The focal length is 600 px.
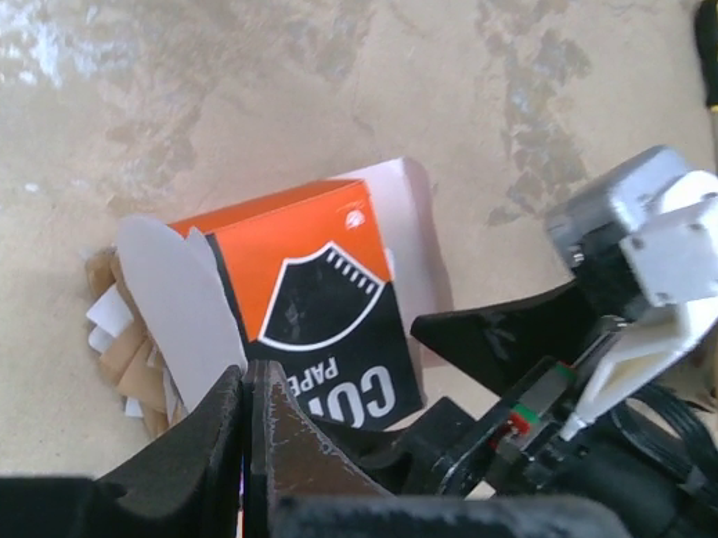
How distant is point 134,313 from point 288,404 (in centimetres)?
19.8

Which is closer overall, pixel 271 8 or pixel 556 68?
pixel 271 8

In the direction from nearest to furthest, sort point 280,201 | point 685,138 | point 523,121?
point 280,201 < point 523,121 < point 685,138

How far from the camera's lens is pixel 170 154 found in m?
0.308

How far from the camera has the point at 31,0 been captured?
0.267m

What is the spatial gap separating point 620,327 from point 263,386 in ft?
0.400

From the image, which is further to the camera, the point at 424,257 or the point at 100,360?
the point at 424,257

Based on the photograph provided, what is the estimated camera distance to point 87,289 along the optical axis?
11.21 inches

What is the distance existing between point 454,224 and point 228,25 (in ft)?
0.650

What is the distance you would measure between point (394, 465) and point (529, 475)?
4.0cm

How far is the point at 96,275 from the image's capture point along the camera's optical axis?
28.7cm

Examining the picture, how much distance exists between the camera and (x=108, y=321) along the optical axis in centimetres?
27.8

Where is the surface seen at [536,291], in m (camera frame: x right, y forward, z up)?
(0.133, 0.470, -0.017)

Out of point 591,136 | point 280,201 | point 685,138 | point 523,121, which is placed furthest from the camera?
point 685,138

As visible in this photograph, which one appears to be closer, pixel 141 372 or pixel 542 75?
pixel 141 372

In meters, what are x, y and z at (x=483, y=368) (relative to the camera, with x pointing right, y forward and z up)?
(0.058, 0.292, -0.048)

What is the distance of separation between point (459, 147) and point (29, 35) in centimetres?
27.6

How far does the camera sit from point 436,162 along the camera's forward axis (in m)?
0.412

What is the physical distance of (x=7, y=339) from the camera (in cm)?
26.4

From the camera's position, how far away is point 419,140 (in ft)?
1.322

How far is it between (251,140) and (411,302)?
0.131 m

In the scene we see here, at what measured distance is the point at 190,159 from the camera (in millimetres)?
314

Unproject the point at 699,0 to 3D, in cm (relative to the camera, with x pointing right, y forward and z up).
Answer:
(31.2, 58.8, 24.8)
